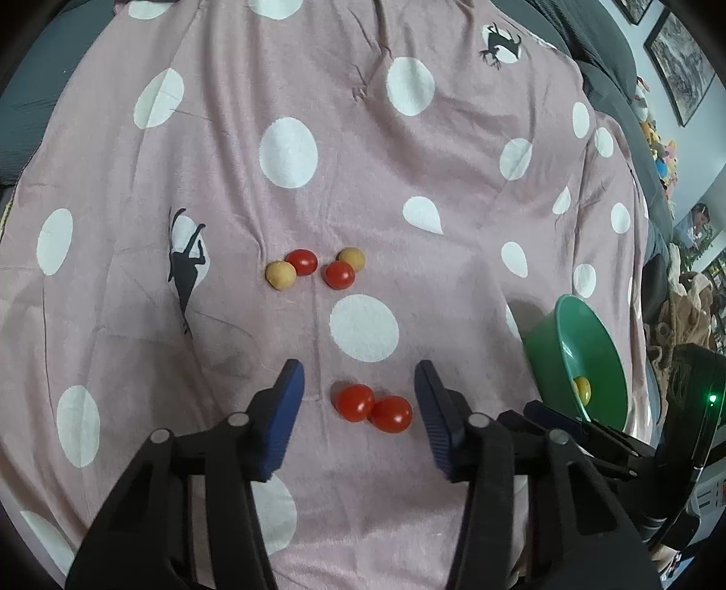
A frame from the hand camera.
the green bowl camera range (metres):
0.340
the red tomato @ (354,402) width (metres):
0.030
3D dist the pink polka-dot bedsheet @ (215,136) to the red tomato @ (354,402) (metres):
0.255
